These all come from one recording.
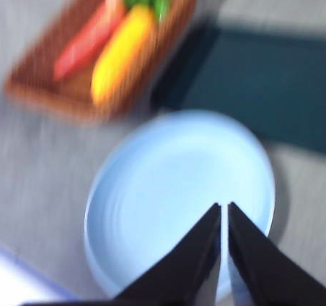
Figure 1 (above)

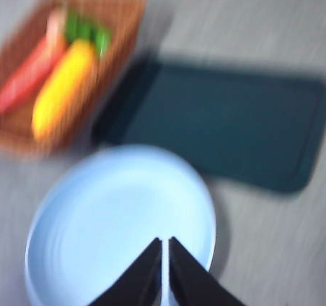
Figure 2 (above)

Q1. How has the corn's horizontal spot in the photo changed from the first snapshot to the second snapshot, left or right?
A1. left

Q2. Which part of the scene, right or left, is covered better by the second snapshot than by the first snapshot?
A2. right

